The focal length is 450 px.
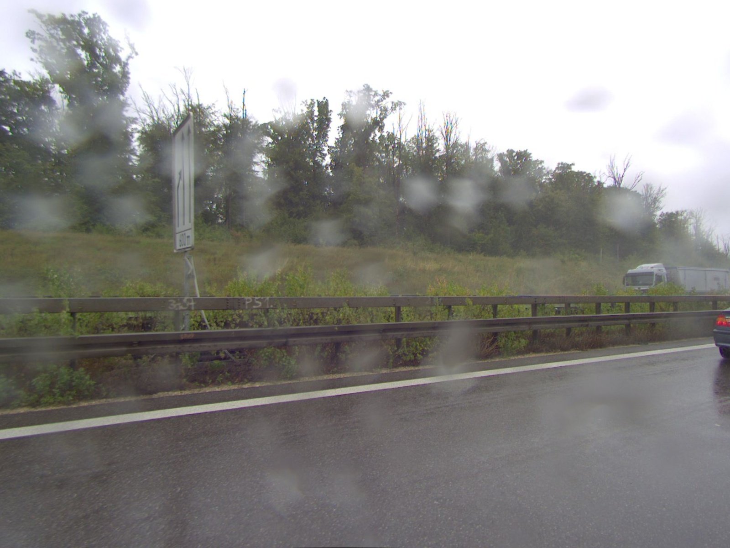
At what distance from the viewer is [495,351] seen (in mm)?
9520

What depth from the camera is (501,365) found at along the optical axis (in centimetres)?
962

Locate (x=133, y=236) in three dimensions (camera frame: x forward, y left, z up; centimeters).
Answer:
(3403, 1791, 280)

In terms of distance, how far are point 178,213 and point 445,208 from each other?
244 ft

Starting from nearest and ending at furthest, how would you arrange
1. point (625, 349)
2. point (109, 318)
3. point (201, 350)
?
point (201, 350)
point (109, 318)
point (625, 349)

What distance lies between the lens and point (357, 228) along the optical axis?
190 ft

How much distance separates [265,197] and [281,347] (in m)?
71.7

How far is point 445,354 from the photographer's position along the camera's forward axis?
855 centimetres

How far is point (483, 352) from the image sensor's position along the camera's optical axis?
9120 millimetres

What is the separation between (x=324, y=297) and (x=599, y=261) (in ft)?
231

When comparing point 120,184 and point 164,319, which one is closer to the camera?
point 164,319

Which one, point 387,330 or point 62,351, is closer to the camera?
point 62,351

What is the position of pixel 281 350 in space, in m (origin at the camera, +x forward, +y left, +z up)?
(7.25, 1.37, -1.20)

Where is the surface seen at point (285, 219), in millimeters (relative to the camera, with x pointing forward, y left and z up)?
(56275, 9981, 6564)

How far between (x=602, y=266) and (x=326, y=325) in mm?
67304

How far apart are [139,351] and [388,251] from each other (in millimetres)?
41426

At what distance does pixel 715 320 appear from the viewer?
29.4ft

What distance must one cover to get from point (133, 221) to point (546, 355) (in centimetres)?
4545

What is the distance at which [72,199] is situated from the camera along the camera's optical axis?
40183 mm

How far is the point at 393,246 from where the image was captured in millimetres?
48468

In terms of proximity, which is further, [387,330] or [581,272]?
[581,272]

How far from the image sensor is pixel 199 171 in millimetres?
6982

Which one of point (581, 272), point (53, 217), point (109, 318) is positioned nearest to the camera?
point (109, 318)
